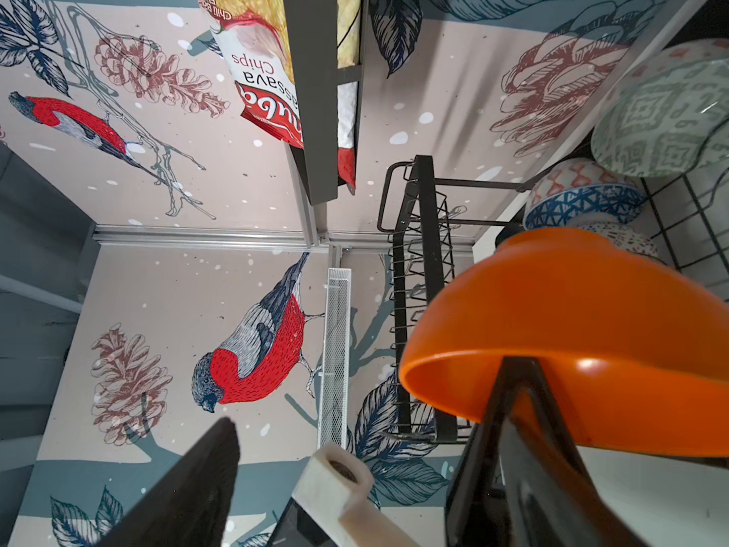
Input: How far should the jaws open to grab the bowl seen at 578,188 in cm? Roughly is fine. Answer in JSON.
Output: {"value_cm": 6}
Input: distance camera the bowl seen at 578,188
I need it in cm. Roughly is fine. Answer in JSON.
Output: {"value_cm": 34}
